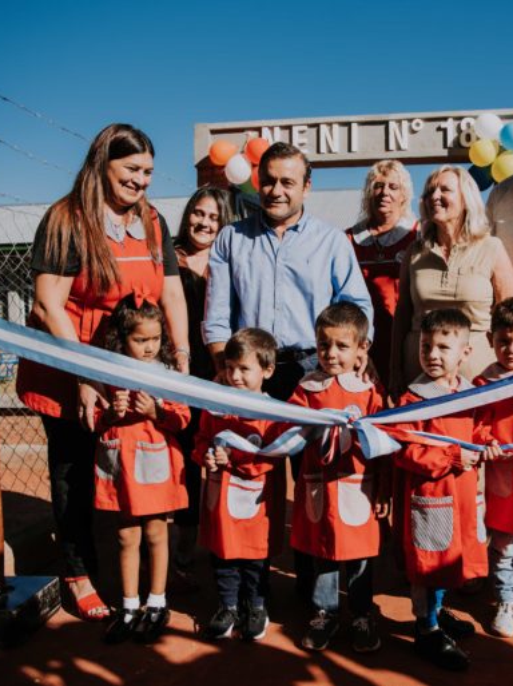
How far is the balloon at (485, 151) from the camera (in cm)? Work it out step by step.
Edges: (468, 152), (499, 152)
Real span: about 30.6 cm
Span in pixels = 499 - 468 = 31 px
Focal length: about 630 px
Depth = focal length * real span / span in pixels = 630 * 30.6 / 31 = 621.9 cm
